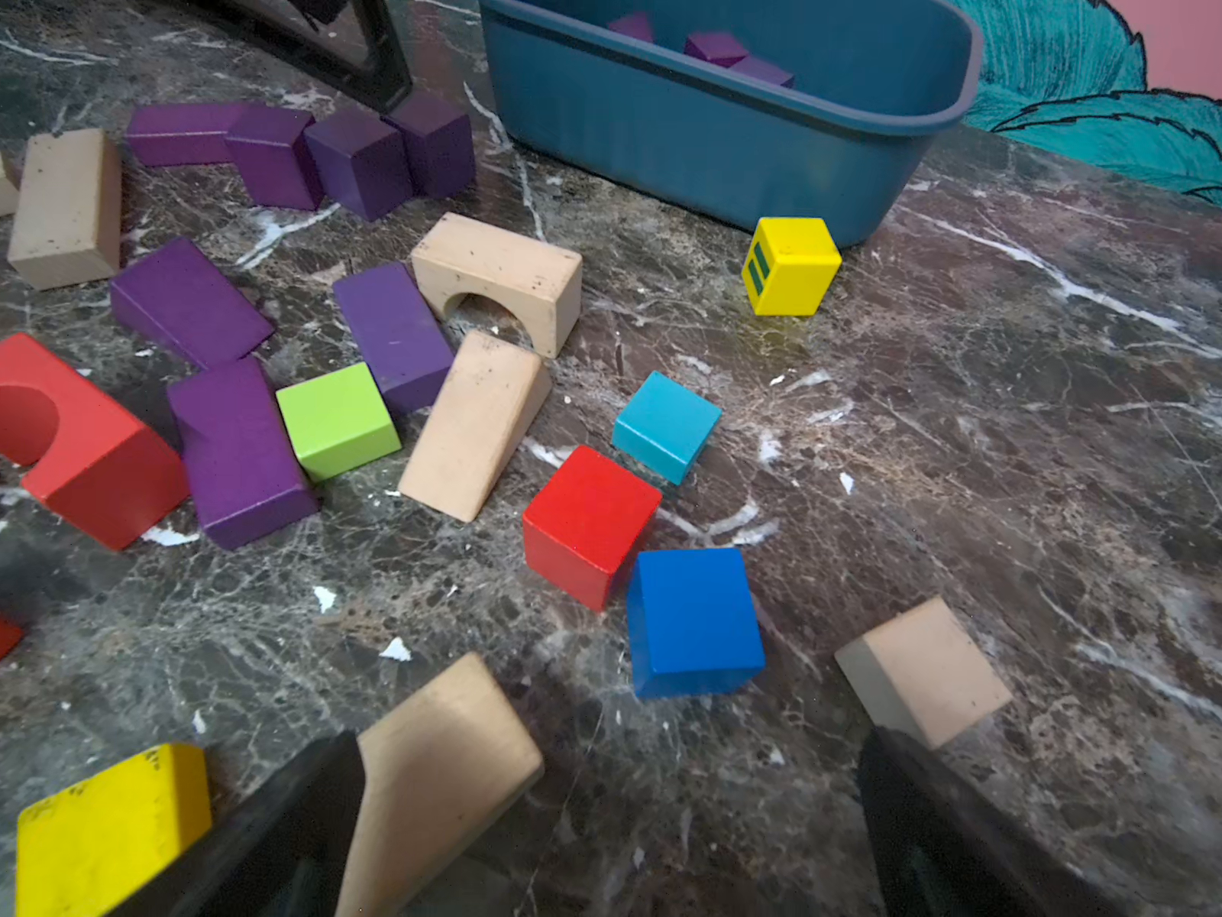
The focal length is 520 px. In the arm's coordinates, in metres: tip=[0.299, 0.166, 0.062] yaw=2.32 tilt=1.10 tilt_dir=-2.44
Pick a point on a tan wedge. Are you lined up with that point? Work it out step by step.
Tan wedge: pixel (431, 763)
Where the gripper would land, going straight down: (585, 797)
Gap right in the image ≈ -0.035 m
Gap up in the image ≈ 0.002 m
Image right, in the arm's axes = (cos(yaw), sin(yaw)) = (cos(2.32), sin(2.32)) = (-0.681, 0.732)
Image up, in the arm's axes = (-sin(yaw), cos(yaw)) = (-0.732, -0.681)
Move = gap right · image right + gap up · image up = -0.035 · (-0.681, 0.732) + 0.002 · (-0.732, -0.681) = (0.022, -0.027) m
Goal = tip + move = (0.299, 0.166) + (0.022, -0.027) = (0.321, 0.139) m
Length of the move = √(0.022² + (-0.027)²) = 0.035 m
Lined up (within 0.02 m)? 0.035 ≥ 0.02, so no
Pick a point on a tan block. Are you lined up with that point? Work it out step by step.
Tan block: pixel (922, 675)
Where the gripper would land, going straight down: (585, 797)
Gap right in the image ≈ 0.089 m
Gap up in the image ≈ 0.027 m
Image right, in the arm's axes = (cos(yaw), sin(yaw)) = (cos(2.32), sin(2.32)) = (-0.681, 0.732)
Image up, in the arm's axes = (-sin(yaw), cos(yaw)) = (-0.732, -0.681)
Move = gap right · image right + gap up · image up = 0.089 · (-0.681, 0.732) + 0.027 · (-0.732, -0.681) = (-0.080, 0.047) m
Goal = tip + move = (0.299, 0.166) + (-0.080, 0.047) = (0.219, 0.213) m
Length of the move = √((-0.080)² + 0.047²) = 0.093 m
Lined up (within 0.02 m)? 0.093 ≥ 0.02, so no
